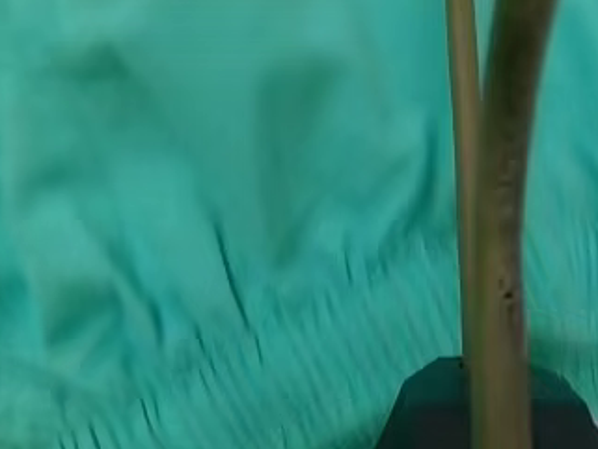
Need depth of the point at <244, 222> from the camera. Report lengths in cm. Number only.

13.3

Need depth of the point at <315, 220> from the camera. Report lengths in cm. Number only.

13.1

Need depth of the point at <338, 170> from the camera. Report lengths in cm. Number only.

13.3

Need depth of the point at <47, 58> from the camera. Report lengths in cm. Number only.

15.7

